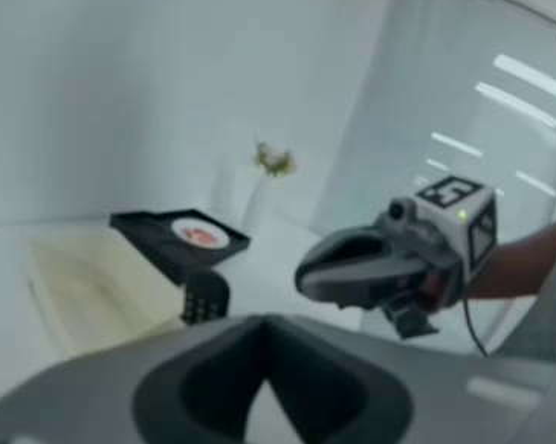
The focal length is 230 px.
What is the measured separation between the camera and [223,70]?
1.900 ft

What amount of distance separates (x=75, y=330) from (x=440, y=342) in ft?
4.713

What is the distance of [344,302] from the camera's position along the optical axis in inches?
6.22

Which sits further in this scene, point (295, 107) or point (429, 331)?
point (295, 107)

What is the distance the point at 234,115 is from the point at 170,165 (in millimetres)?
285

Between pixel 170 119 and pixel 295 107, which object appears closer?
pixel 170 119

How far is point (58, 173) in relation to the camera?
33.5 centimetres

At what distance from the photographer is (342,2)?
3.001 feet

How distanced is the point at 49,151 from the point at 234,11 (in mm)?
598

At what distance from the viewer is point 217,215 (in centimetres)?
82.2

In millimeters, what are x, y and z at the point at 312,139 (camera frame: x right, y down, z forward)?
(173, -405, 1085)

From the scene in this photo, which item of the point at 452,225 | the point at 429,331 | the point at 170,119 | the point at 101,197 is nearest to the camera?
the point at 452,225

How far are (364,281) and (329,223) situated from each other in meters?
0.975

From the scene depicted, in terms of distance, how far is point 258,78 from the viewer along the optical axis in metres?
0.725

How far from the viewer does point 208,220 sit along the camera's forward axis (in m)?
0.684

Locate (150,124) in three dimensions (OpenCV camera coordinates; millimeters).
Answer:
(-305, -232, 474)

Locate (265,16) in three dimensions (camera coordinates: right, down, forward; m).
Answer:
(-0.033, -0.684, 0.594)

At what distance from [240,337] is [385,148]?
43.49 inches

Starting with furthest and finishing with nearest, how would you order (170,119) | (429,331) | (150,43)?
(170,119), (150,43), (429,331)

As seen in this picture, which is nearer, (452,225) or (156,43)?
(452,225)

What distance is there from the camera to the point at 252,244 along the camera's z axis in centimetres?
70.4

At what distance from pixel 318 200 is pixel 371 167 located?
0.299 meters

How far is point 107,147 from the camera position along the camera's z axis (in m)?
0.407
